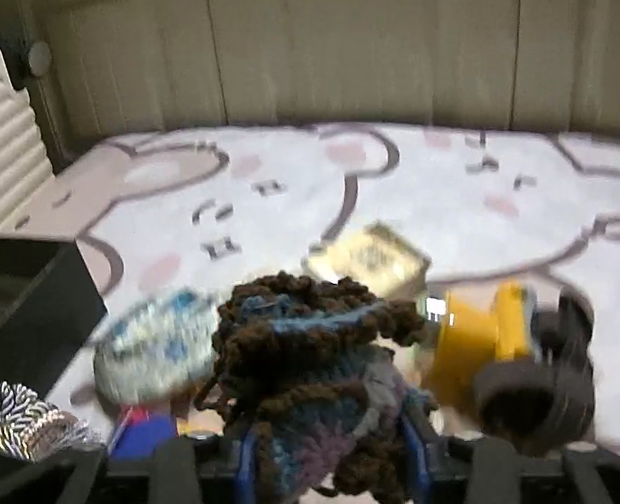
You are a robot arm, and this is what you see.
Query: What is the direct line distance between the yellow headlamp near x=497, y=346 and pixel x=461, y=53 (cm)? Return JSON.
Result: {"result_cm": 38.9}
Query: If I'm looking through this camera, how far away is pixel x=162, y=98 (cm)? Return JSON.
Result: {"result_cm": 65.8}
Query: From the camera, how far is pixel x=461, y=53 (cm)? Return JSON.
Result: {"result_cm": 53.6}
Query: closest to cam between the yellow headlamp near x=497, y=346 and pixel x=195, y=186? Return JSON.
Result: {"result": "yellow headlamp near x=497, y=346"}
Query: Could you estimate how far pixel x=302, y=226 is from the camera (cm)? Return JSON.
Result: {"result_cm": 44.9}
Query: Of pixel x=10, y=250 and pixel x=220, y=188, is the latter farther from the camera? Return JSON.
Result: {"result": true}
